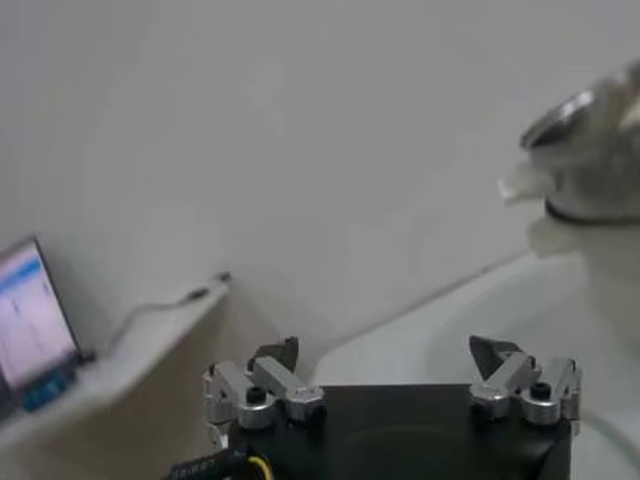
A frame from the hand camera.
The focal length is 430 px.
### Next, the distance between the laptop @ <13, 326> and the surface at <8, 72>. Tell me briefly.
Best guess: 0.459 meters.

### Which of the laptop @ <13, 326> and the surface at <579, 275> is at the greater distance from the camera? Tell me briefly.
Probably the laptop @ <13, 326>.

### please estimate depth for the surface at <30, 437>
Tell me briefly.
About 0.515 meters.

